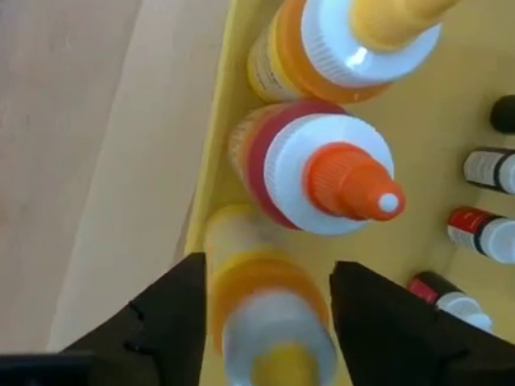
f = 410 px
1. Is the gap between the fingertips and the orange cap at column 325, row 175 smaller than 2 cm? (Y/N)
N
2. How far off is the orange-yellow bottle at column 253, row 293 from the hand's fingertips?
0.9 cm
